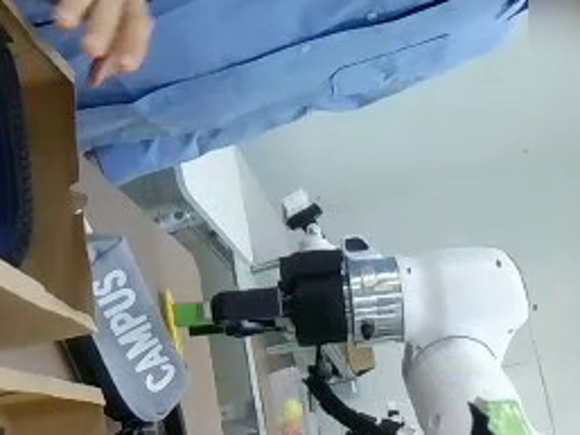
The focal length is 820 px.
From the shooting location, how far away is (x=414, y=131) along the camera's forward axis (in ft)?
13.288

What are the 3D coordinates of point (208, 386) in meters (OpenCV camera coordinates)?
(-0.123, 0.261, 1.237)

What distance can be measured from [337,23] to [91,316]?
445 millimetres

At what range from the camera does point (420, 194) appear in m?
4.276

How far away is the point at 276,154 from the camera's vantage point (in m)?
4.148

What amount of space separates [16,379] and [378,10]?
57.9cm

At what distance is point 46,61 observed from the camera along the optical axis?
2.193 feet

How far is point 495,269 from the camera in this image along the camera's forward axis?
806 millimetres

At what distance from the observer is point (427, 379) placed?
76.4cm

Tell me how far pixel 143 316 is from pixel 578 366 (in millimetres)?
3412

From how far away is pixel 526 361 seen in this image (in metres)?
3.834

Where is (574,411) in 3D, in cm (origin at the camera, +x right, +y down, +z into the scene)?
(136.9, 92.5, 369.8)

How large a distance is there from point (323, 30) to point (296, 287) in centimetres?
30.1

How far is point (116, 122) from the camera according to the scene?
3.130 ft

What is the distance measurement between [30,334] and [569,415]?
11.650ft

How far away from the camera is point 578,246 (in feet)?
13.239

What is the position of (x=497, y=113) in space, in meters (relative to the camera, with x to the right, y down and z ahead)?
(1.036, -0.512, 3.970)
